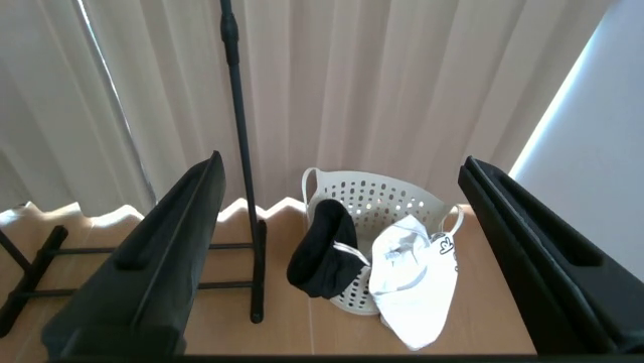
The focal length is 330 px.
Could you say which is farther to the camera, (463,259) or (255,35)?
(463,259)

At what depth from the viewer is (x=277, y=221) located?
4.507ft

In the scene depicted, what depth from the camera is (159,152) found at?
112.7 cm

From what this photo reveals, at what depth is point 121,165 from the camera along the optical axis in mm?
1155

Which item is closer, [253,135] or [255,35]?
[255,35]

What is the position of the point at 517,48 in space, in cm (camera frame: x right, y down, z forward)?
(60.5, -40.7, 99.5)

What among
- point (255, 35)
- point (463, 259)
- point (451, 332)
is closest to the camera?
point (255, 35)

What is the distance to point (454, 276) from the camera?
84.0 centimetres

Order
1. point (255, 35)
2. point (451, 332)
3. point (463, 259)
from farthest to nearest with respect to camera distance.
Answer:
point (463, 259) > point (451, 332) > point (255, 35)

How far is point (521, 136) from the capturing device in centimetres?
121.8

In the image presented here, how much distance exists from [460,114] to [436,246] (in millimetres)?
556

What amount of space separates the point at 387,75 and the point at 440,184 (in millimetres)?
590

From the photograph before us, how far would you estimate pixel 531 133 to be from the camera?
3.945 ft

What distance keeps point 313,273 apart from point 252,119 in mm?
546

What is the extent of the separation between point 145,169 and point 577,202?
1437 millimetres

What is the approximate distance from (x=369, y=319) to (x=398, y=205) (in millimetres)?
395

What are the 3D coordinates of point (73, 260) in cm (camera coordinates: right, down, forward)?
(-88.8, 28.4, 116.4)

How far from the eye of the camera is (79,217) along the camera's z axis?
1.312 metres

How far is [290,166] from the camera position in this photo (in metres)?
1.286

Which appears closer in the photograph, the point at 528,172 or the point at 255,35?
the point at 255,35

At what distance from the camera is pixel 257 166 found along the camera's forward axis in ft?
3.964

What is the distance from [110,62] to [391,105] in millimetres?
847

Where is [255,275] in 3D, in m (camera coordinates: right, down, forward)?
(-0.228, 0.327, 1.140)
